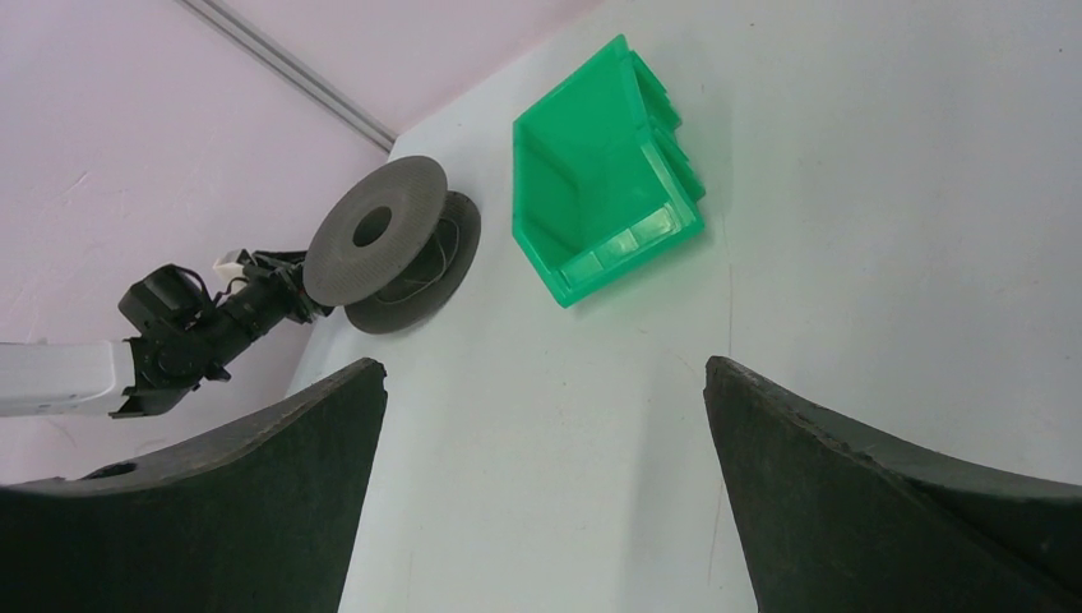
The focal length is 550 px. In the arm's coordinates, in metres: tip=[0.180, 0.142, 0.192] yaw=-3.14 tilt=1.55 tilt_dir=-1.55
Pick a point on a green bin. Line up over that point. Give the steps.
Green bin: at (610, 190)
Going straight down, the gripper lands at: (813, 519)
Gap right in the image ≈ -0.086 m
Gap up in the image ≈ 0.288 m
Image right, in the arm's axes = (cos(yaw), sin(yaw)) = (cos(-3.14), sin(-3.14)) = (-1.000, -0.002)
Image up, in the arm's axes = (-sin(yaw), cos(yaw)) = (0.002, -1.000)
Move = gap right * image right + gap up * image up = -0.086 * (-1.000, -0.002) + 0.288 * (0.002, -1.000) = (0.087, -0.288) m
Target = tip + move = (0.180, 0.142) + (0.087, -0.288) = (0.267, -0.146) m
Length of the move = sqrt(0.087^2 + (-0.288)^2) = 0.301 m
Lined up to begin with (within 0.02 m)? 0.301 >= 0.02, so no
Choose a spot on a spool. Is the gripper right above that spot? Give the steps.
Spool: at (392, 248)
Going straight down, the gripper lands at: (813, 519)
Gap right in the image ≈ -0.299 m
Gap up in the image ≈ 0.305 m
Image right, in the arm's axes = (cos(yaw), sin(yaw)) = (cos(-3.14), sin(-3.14)) = (-1.000, -0.002)
Image up, in the arm's axes = (-sin(yaw), cos(yaw)) = (0.002, -1.000)
Move = gap right * image right + gap up * image up = -0.299 * (-1.000, -0.002) + 0.305 * (0.002, -1.000) = (0.300, -0.304) m
Target = tip + move = (0.180, 0.142) + (0.300, -0.304) = (0.480, -0.162) m
Length of the move = sqrt(0.300^2 + (-0.304)^2) = 0.427 m
Lined up (within 0.02 m)? 0.427 >= 0.02, so no
